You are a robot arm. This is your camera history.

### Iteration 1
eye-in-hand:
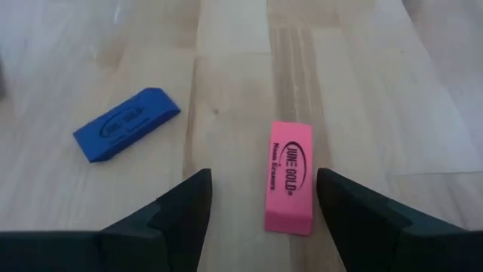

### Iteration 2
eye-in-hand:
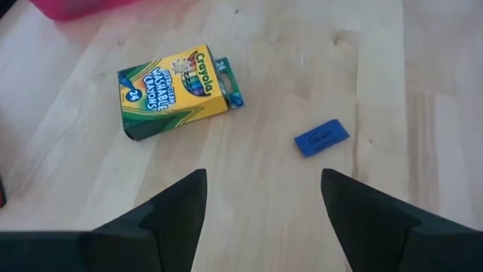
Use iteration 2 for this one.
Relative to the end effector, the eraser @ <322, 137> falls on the right.
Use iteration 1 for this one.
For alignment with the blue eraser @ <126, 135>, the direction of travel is left.
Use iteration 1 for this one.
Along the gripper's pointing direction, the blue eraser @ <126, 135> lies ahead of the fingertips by 1.4 cm.
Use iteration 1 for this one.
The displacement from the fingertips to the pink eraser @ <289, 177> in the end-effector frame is 0.9 cm to the right, 0.5 cm up and 0.6 cm back.
